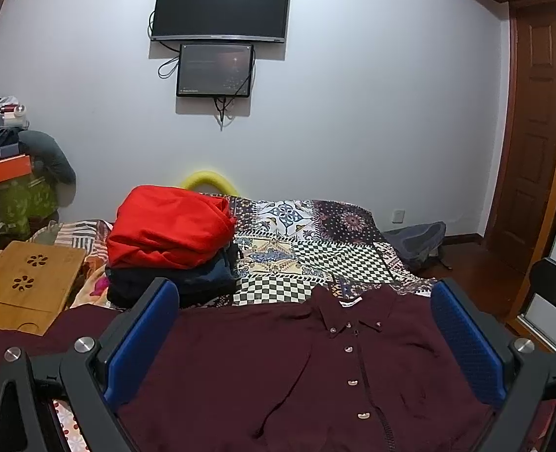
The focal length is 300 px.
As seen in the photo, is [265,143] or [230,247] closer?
[230,247]

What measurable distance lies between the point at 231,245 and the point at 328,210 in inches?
17.13

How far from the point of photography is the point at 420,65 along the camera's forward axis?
155.1 centimetres

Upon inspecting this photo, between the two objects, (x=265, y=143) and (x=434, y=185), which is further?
(x=434, y=185)

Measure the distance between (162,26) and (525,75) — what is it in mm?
2369

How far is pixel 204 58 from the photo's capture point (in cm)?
134.1

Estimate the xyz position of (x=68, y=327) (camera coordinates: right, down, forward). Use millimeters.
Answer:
(-373, 188, 419)

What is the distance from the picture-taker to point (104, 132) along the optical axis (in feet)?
4.805

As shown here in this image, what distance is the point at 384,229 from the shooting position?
6.473 ft

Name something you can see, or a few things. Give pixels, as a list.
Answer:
- patchwork bed [303, 251]

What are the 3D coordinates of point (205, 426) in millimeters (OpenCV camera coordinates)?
(-84, 223, 274)

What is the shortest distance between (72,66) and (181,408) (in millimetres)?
1829

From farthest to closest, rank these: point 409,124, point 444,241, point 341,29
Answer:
point 444,241 → point 409,124 → point 341,29

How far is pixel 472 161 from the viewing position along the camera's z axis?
73.58 inches

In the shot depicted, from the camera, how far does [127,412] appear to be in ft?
0.951

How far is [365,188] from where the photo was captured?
183.0 centimetres

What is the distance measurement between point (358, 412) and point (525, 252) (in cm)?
207.3

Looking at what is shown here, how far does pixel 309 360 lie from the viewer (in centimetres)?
42.8
